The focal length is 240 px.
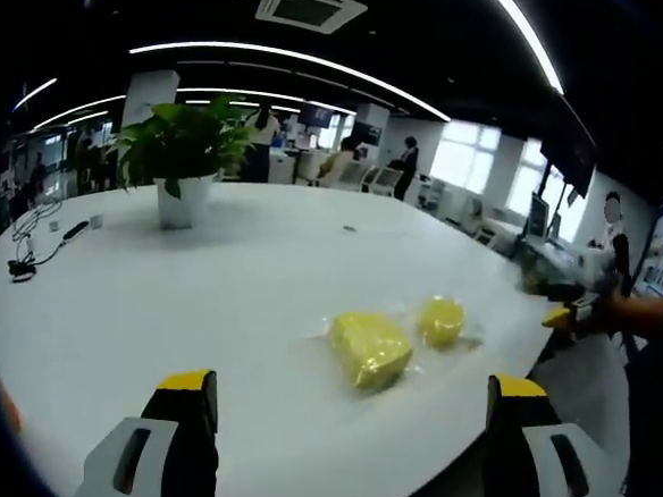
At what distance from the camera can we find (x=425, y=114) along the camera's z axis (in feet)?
15.97

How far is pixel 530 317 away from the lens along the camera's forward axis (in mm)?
443

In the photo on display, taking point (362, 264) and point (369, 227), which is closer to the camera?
point (362, 264)

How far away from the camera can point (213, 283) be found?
35.4 centimetres

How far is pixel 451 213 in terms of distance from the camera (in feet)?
14.20

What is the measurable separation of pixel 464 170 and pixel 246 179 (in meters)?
4.11

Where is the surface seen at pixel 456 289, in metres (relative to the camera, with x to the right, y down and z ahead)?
(0.292, 0.095, 0.501)

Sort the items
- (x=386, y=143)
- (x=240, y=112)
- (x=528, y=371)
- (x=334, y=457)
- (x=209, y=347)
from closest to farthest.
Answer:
(x=334, y=457) → (x=209, y=347) → (x=528, y=371) → (x=240, y=112) → (x=386, y=143)

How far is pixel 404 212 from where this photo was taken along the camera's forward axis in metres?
1.11

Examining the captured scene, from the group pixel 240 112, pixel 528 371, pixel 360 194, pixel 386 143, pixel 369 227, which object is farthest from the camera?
pixel 386 143

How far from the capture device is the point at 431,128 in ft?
15.79

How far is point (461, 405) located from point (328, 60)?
4409 millimetres

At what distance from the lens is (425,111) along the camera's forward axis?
4746 millimetres

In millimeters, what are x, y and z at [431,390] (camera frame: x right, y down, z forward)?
(123, 178, 243)

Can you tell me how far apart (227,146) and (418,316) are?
1.819 ft

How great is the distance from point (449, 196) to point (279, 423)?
15.985ft

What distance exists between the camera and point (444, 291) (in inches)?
19.07

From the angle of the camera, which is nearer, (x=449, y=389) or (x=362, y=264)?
(x=449, y=389)

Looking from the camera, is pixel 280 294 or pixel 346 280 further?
pixel 346 280

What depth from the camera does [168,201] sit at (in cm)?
46.7

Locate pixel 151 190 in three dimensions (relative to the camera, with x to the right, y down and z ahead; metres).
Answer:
(-0.700, -0.233, 0.718)

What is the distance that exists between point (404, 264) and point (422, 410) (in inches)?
15.08

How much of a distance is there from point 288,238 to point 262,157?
8.058 feet
